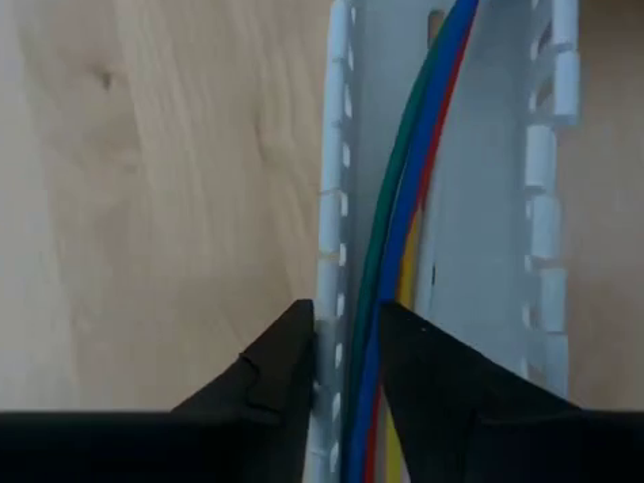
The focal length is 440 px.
Is the arm lined up on the slotted white duct at pixel <444, 239>, give or take 0.02m?
=> no
How far ahead of your fingertips is the slotted white duct at pixel <444, 239>, counting only the way the gripper faces?
=> 0.017m
